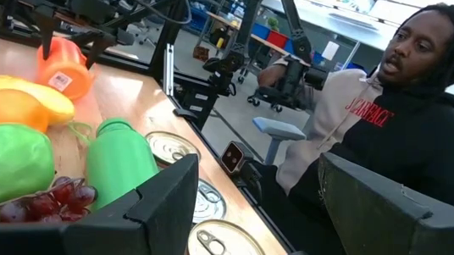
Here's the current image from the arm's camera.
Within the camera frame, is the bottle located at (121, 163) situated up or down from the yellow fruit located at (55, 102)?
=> down
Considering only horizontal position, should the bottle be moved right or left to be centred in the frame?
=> right
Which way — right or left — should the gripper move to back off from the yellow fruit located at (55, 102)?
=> right
